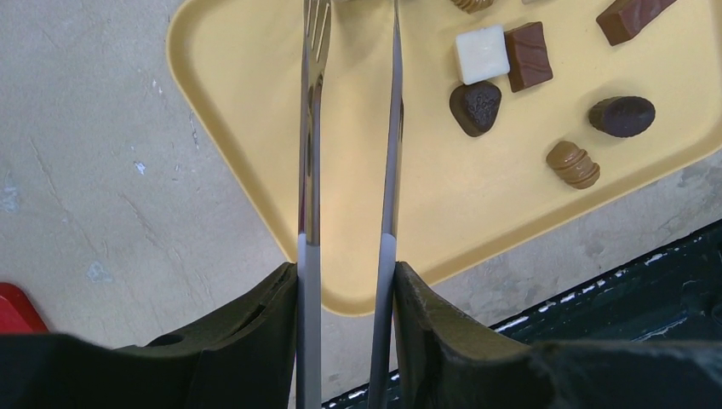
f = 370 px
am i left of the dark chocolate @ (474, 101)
yes
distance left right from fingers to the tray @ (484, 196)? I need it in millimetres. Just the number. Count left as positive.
-88
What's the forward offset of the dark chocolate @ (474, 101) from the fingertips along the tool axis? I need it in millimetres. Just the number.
107
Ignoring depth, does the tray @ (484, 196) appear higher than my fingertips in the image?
yes
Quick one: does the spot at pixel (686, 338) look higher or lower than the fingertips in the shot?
lower
